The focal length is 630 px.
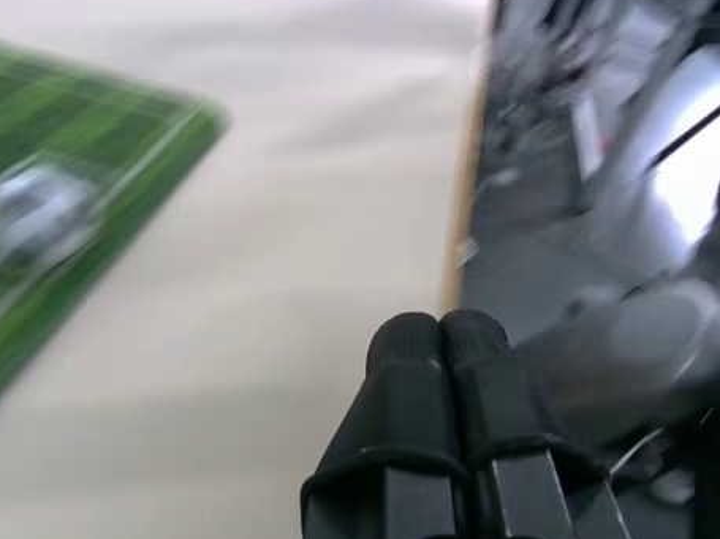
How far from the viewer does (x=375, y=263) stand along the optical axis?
17.2 cm

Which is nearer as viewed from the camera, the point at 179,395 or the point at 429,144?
the point at 179,395

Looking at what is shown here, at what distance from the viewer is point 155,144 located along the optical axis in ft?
0.651

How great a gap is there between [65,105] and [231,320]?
0.110 meters

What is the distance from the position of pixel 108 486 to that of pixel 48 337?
0.133 feet

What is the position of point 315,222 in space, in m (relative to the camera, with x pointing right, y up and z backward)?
(-0.013, 0.013, -0.182)

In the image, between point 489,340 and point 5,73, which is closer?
point 489,340

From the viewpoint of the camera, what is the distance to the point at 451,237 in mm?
186

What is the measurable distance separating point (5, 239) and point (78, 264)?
0.065 feet

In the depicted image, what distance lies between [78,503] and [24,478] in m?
0.011

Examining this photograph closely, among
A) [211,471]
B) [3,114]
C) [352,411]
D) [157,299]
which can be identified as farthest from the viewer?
[3,114]

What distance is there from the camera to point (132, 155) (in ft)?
0.628

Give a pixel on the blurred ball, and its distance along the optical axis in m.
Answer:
[35,212], 0.160 m

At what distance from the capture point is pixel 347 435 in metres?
0.067

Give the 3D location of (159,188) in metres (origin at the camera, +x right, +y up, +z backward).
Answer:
(-0.057, 0.023, -0.181)

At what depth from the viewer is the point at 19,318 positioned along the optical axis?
136 millimetres

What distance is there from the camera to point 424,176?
0.691 ft

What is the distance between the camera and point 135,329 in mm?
141
